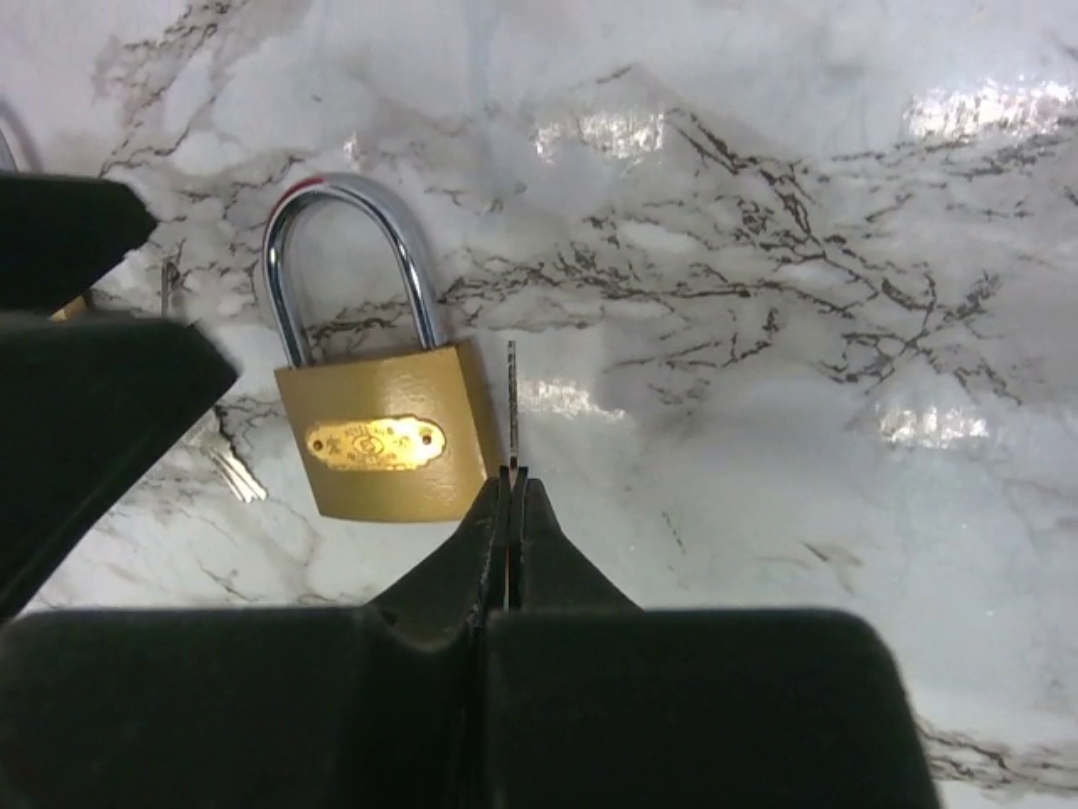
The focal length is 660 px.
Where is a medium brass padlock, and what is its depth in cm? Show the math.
Position in the image: (398, 442)
Opposite edges: (318, 178), (424, 519)
Size in pixels = sqrt((424 - 318)**2 + (519 - 178)**2) = 357 px
Actual size ~ 10.1 cm
Distance = focal length * actual size / size in pixels = 660 * 10.1 / 357 = 18.7 cm
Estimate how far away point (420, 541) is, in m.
0.220
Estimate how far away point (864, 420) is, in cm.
15.6
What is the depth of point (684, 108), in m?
0.147
